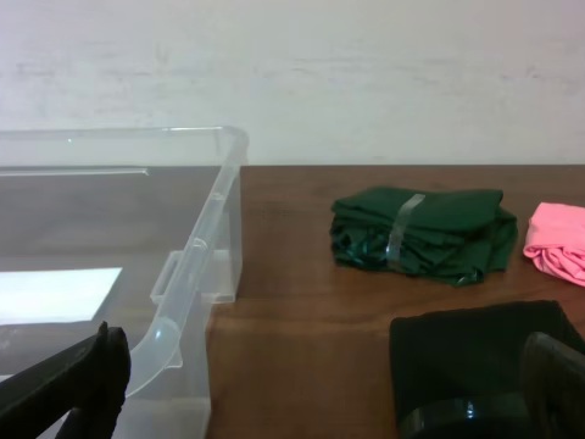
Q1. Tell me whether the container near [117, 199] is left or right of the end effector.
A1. left

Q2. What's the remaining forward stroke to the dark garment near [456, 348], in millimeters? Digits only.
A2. 125

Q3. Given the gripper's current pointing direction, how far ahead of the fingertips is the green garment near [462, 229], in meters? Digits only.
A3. 0.258

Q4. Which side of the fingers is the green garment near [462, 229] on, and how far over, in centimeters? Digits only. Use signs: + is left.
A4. -12.7

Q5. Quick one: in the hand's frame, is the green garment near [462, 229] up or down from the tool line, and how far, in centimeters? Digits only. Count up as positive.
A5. -9.1

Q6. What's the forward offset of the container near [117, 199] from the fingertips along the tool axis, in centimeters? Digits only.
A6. 27.3

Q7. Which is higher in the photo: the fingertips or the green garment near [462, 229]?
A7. the green garment near [462, 229]

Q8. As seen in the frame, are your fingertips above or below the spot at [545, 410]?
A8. above

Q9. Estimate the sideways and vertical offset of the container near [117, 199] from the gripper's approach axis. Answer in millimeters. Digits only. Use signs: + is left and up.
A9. 197, -67

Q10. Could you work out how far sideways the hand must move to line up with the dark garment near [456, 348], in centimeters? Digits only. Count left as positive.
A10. -8.4

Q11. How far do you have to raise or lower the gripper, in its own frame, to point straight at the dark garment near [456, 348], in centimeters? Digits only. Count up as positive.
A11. -11.1

